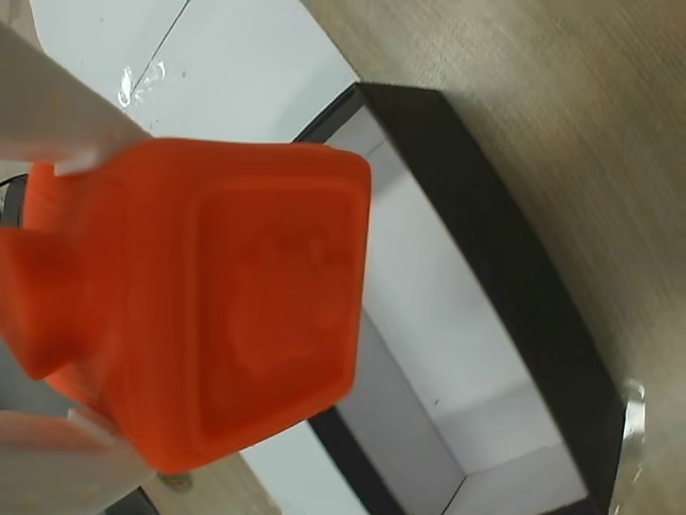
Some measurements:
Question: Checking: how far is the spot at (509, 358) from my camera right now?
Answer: 10.9 inches

